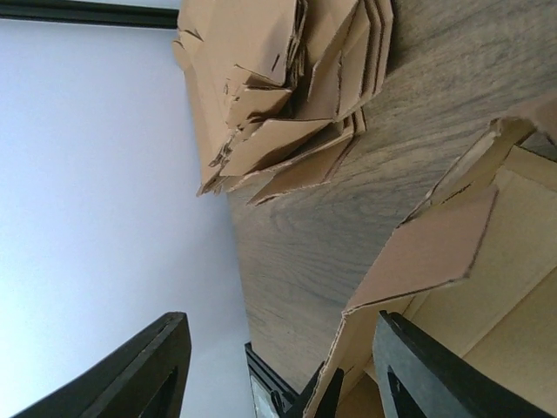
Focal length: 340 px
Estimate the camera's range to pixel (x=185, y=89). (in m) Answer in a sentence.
The estimated depth of pixel (x=185, y=89) from the camera is 0.74 metres.
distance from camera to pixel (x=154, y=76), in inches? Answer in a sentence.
The estimated depth of pixel (x=154, y=76) from the camera is 28 inches.
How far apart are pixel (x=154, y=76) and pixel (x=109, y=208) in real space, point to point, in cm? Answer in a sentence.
A string stretched from pixel (x=154, y=76) to pixel (x=109, y=208) would measure 29 centimetres.
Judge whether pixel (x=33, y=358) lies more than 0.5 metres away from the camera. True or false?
True
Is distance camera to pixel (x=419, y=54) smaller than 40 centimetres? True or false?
True
